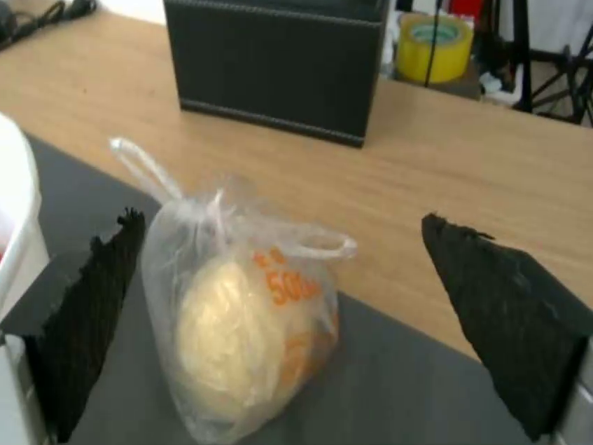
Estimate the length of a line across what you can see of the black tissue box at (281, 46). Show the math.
Physical size ≈ 20.0 cm
Edge pixels: (168, 30), (380, 60)
Size in pixels = √((380 − 168)² + (60 − 30)²) = 214 px
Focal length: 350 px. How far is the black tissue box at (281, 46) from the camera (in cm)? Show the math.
Depth = focal length × physical size ÷ size in pixels = 350 × 20.0 ÷ 214 = 32.7 cm
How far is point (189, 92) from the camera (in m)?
0.364
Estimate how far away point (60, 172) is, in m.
0.324
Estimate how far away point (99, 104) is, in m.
0.395
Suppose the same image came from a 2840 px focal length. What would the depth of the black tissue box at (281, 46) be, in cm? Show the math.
Depth = focal length × physical size ÷ size in pixels = 2840 × 20.0 ÷ 214 = 265.4 cm
